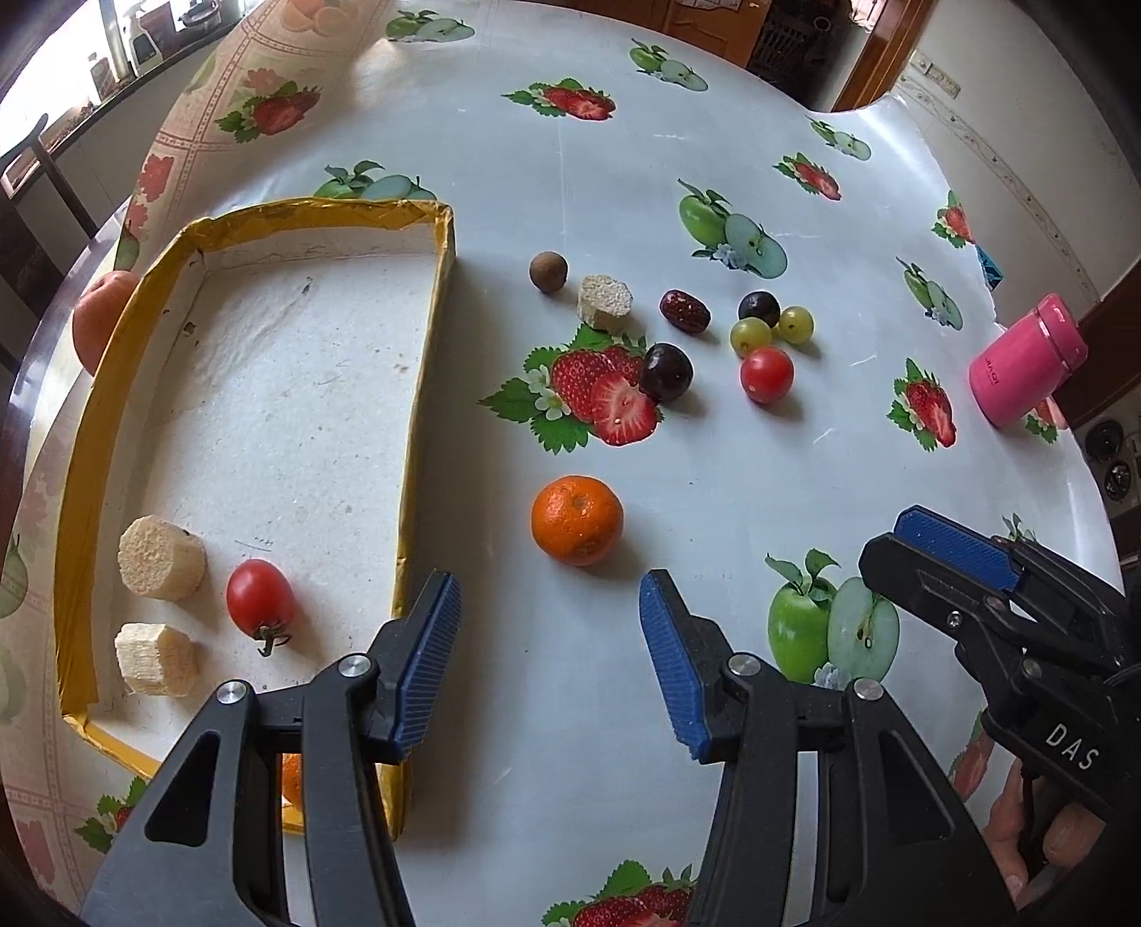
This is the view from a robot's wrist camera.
For the mandarin, the width is 4 cm.
Of the two, the red tomato and the red date, the one nearest the camera is the red tomato.
Between the brown longan and the mandarin, the object deeper in the scene is the brown longan.
By my estimate, the orange fruit is 11 cm from the camera.
